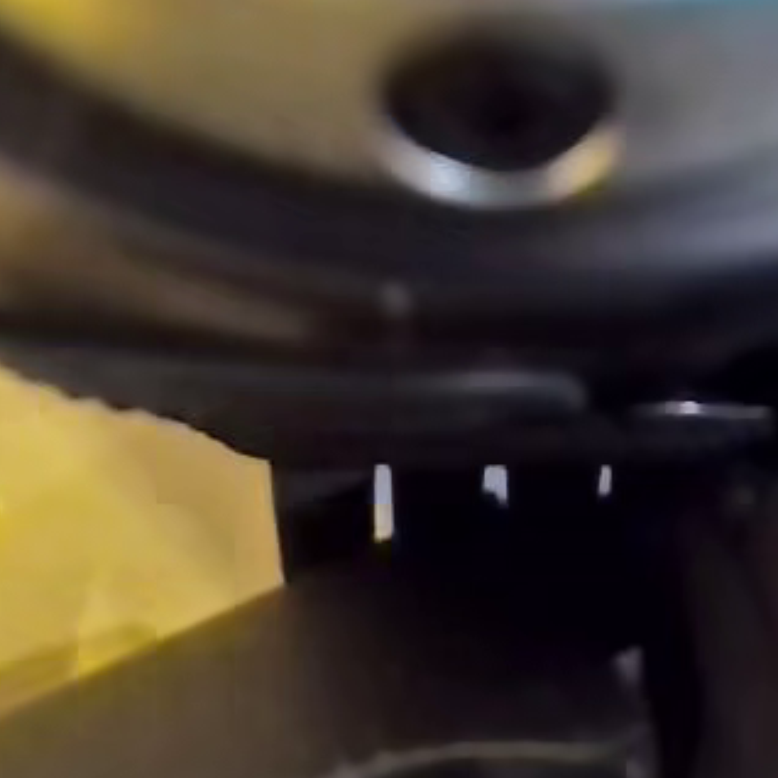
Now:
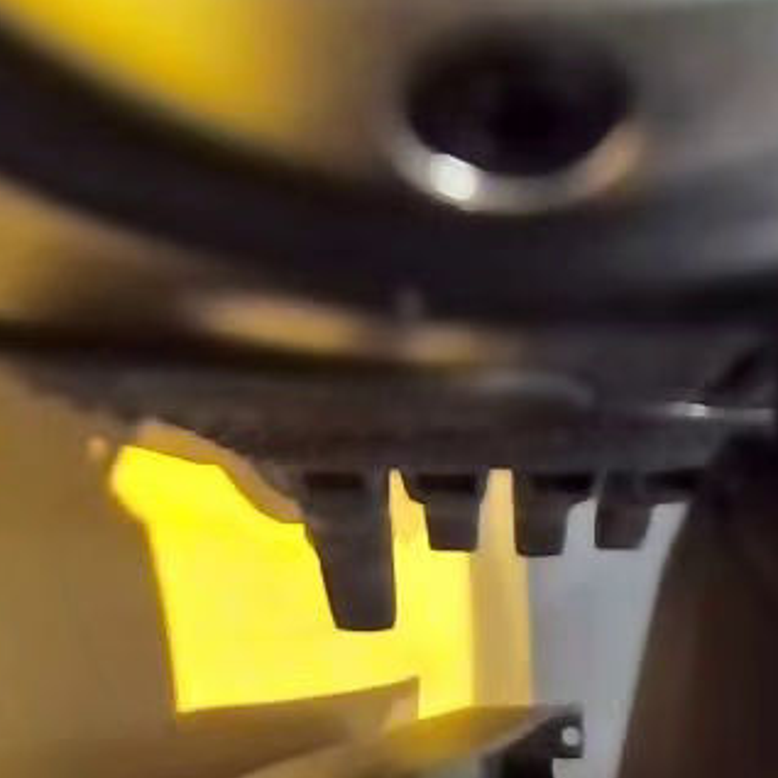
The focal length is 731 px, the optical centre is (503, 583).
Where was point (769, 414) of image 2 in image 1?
on the gripper
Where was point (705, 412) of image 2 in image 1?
on the gripper
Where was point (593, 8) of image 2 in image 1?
moved
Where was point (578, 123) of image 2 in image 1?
on the gripper
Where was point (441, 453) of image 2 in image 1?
on the gripper
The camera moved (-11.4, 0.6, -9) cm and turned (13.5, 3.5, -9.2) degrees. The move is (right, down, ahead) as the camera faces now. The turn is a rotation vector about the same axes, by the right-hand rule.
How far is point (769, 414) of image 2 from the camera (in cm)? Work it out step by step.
In image 1: it moves with the camera, so can't triangulate
Depth by eye ≈ 5.6 cm
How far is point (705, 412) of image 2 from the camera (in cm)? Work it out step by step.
In image 1: it moves with the camera, so can't triangulate
Depth by eye ≈ 5.5 cm
